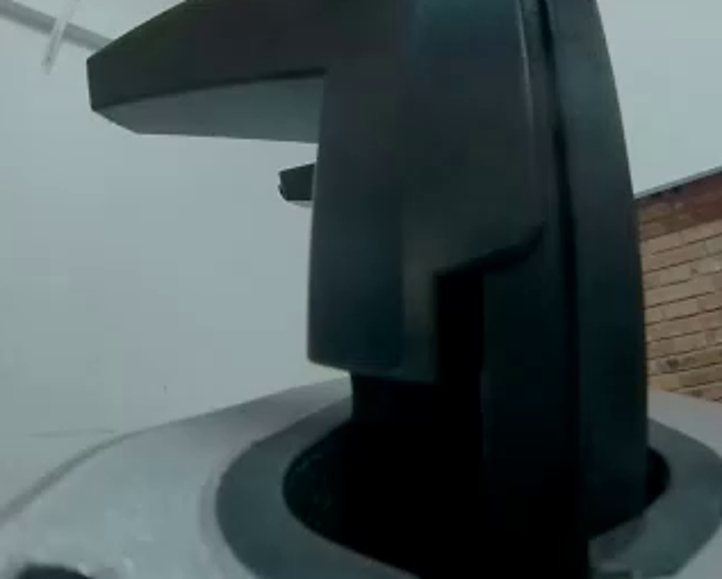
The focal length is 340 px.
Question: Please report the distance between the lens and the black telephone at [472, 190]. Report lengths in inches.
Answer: About 2.4 in

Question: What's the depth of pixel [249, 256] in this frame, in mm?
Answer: About 1416 mm

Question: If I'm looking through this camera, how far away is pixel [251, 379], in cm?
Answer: About 135.4 cm

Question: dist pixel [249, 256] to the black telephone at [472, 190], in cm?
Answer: About 143.7 cm

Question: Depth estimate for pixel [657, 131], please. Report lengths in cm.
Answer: About 73.5 cm

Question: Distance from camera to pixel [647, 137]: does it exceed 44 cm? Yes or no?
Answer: Yes

